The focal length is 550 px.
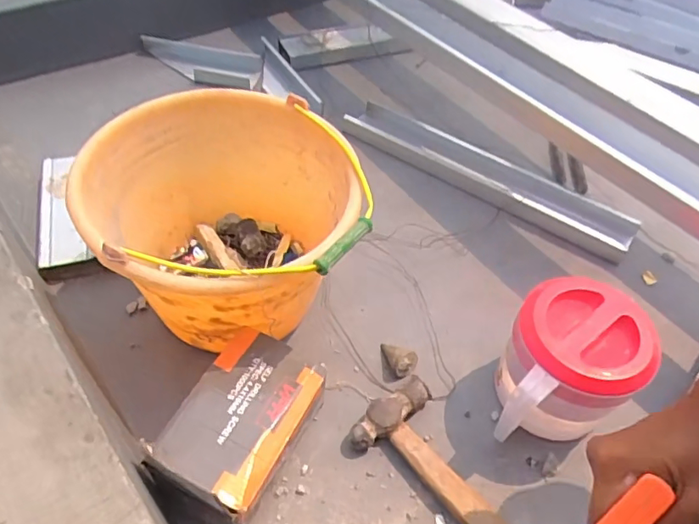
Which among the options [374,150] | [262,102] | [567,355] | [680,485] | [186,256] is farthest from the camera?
[374,150]

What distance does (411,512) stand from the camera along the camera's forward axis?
58.1 centimetres

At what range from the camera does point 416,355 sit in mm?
674

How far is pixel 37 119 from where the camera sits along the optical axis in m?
0.924

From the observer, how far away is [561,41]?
3.181ft

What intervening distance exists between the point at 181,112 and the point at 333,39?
0.592 m

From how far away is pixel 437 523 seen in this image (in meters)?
0.574

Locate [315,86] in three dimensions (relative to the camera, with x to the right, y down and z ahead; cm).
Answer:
(-6.7, -35.5, 110.0)

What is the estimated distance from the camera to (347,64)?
1114 mm

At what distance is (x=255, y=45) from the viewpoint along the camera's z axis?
1.123 meters

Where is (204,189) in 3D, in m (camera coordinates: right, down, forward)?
(-0.203, -0.101, 0.762)

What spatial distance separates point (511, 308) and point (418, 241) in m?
0.160

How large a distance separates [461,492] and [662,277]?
0.472 meters

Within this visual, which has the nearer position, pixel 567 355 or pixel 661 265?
pixel 567 355

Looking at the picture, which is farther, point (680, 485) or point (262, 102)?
point (262, 102)

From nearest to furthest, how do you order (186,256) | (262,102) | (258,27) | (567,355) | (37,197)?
1. (567,355)
2. (262,102)
3. (186,256)
4. (37,197)
5. (258,27)

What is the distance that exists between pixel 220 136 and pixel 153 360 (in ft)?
0.973

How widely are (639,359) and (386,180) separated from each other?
1.631 feet

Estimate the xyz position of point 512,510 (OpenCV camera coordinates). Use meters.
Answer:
(0.176, 0.268, 0.587)

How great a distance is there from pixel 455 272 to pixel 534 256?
0.444 feet

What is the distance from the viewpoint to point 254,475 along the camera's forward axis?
0.505 meters

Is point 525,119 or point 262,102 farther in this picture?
point 525,119

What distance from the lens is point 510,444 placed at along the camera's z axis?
0.630 m
